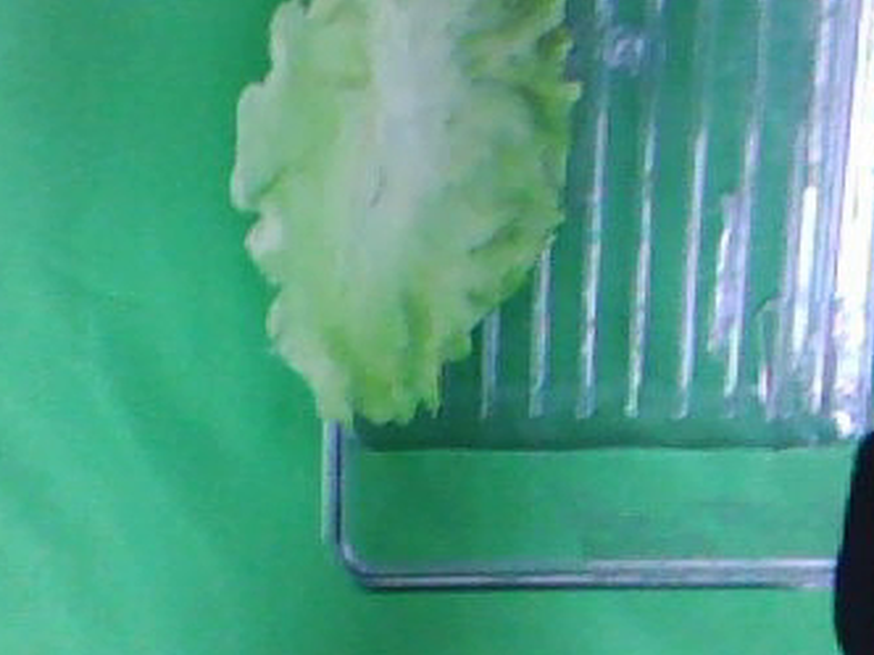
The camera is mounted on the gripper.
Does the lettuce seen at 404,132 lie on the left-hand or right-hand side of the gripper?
My answer: right.
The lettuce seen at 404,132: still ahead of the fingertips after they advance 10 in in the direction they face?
nope
